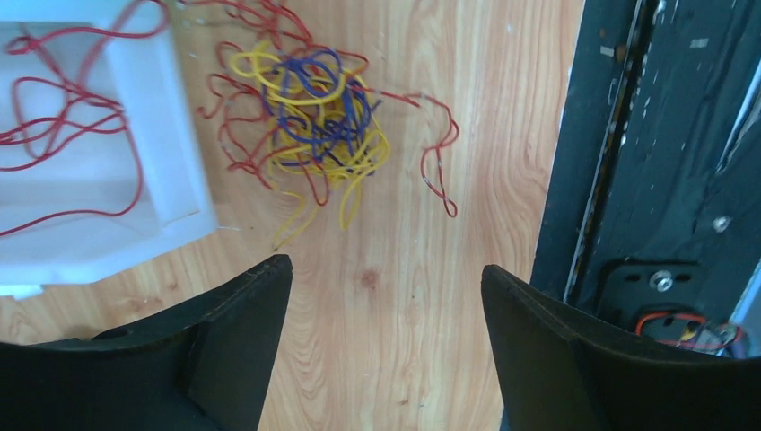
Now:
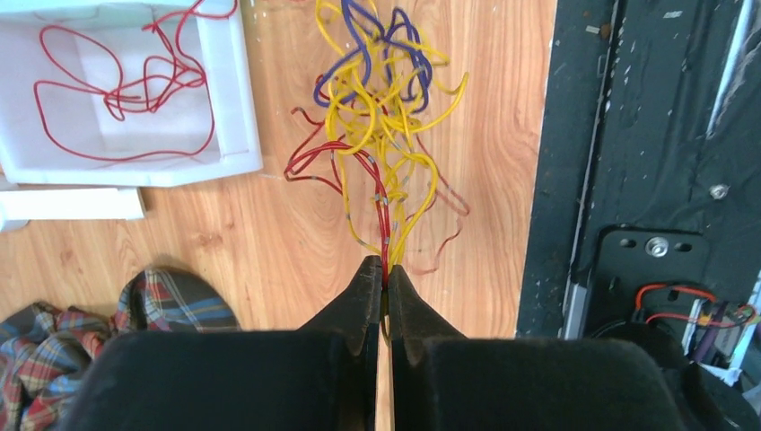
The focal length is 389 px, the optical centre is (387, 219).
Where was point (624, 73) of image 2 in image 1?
[643, 105]
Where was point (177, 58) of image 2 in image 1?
[68, 81]
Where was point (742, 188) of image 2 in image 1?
[740, 219]
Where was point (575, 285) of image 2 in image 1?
hidden
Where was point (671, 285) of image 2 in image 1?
[670, 314]
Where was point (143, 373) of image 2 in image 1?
on the gripper
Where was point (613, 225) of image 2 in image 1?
[617, 259]
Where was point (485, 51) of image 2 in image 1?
[496, 78]
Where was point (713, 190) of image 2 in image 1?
[717, 223]
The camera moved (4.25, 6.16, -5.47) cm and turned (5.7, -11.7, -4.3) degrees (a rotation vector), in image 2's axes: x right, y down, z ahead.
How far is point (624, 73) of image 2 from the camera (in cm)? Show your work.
Same point in image 1: (643, 105)
Lens distortion: small
With the camera's turn undone = (643, 105) rotated by (-5.7, 11.7, 4.3) degrees = (776, 155)
Parallax in x = 776 − 624 = 152 px
Pixels from centre = 776 − 387 = 389 px
Depth = (focal length × move right − pixels from centre × move ahead) ÷ parallax = (389 × 4.25 − 389 × (-5.47)) ÷ 152 = (1653.25 − (-2127.83)) ÷ 152 = 3781.08 ÷ 152 = 24.9 cm
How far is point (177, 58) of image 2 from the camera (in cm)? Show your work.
Same point in image 1: (68, 81)
Lens distortion: small
With the camera's turn undone = (68, 81) rotated by (-5.7, 11.7, 4.3) degrees = (198, 120)
Parallax in y = 120 − 58 = 62 px
Pixels from centre = 120 − 219 = -99 px
Depth = (focal length × move down − pixels from centre × move ahead) ÷ parallax = (389 × 6.16 − (-99) × (-5.47)) ÷ 62 = (2396.24 − 541.53) ÷ 62 = 1854.71 ÷ 62 = 29.9 cm
